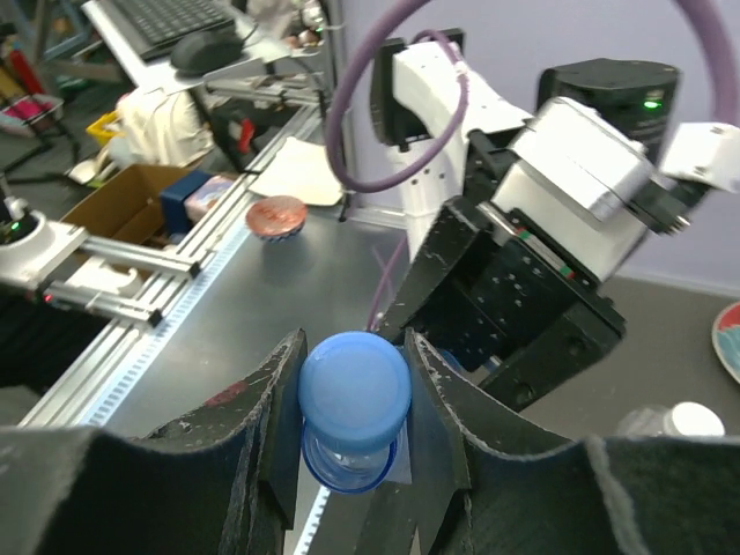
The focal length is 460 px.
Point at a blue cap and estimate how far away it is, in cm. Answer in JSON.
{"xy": [355, 378], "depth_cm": 12.1}
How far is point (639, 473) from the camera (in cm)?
3.3
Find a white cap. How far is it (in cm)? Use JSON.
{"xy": [689, 419], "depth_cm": 37.9}
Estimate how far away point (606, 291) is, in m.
0.767
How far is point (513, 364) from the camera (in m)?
0.196
